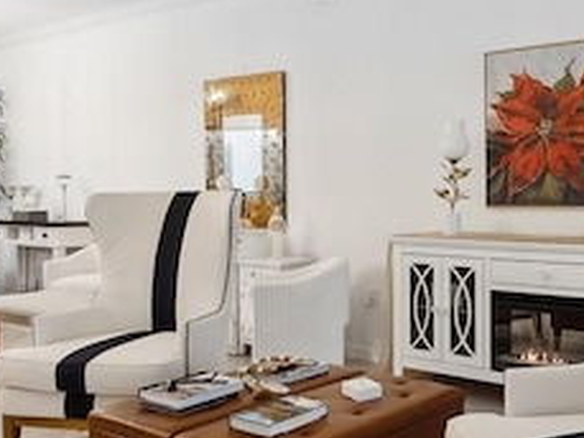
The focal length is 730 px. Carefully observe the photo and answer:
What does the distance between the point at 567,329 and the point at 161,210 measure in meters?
2.00

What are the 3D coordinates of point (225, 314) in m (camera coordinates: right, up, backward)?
(-0.24, -0.40, -3.18)

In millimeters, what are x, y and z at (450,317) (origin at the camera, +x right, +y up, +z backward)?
(826, -503, -3669)

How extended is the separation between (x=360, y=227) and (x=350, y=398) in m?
2.45

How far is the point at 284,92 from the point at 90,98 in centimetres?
233

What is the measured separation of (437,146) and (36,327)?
225cm

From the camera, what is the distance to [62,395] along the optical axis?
2970 mm

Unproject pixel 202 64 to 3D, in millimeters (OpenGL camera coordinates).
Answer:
(-603, 1160, -5741)

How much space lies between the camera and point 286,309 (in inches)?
151

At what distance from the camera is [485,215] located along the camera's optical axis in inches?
157

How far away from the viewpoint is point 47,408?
3014 mm

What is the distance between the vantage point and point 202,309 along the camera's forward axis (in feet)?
10.9

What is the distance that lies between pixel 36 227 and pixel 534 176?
4.55 meters

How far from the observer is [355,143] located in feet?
15.4

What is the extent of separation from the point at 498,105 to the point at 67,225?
13.0 feet

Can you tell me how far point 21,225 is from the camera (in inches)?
274

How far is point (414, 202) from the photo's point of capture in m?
4.35

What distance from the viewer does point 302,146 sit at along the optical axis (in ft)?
16.5
